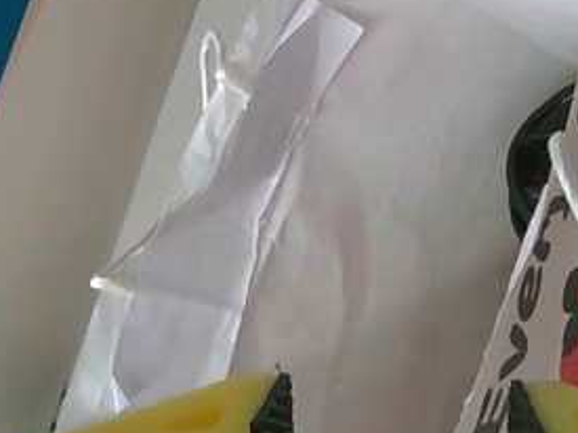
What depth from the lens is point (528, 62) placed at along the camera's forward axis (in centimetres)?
33.0

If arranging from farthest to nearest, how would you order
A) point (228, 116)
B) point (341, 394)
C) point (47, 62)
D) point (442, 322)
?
point (47, 62), point (442, 322), point (341, 394), point (228, 116)

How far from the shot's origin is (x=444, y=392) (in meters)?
0.370

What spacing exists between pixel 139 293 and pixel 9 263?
61.7cm

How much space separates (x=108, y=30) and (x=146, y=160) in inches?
6.10

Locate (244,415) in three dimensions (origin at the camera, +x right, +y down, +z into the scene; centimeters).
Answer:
(-0.4, 1.9, 8.3)

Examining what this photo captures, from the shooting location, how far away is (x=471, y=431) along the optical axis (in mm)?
170

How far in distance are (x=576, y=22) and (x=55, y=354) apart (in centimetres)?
73.5

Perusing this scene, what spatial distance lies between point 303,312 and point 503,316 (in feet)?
0.516

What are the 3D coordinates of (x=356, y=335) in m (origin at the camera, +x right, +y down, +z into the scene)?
(0.027, 0.046, 0.334)

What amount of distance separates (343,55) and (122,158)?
2.127 ft

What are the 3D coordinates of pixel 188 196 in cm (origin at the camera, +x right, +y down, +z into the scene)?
(-3.2, -0.7, 27.1)

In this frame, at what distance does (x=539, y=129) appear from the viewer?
1.062ft

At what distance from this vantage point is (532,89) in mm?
338

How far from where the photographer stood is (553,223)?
0.562 feet

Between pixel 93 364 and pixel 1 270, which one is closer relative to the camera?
pixel 93 364

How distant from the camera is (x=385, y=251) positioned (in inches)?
13.24

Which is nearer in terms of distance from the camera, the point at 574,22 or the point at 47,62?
the point at 574,22

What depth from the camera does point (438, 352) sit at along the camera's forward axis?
365 mm

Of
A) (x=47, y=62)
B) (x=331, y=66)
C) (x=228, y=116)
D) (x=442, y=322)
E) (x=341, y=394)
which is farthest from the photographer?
(x=47, y=62)

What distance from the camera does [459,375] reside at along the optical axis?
37.5 cm

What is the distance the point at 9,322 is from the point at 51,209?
11.6cm
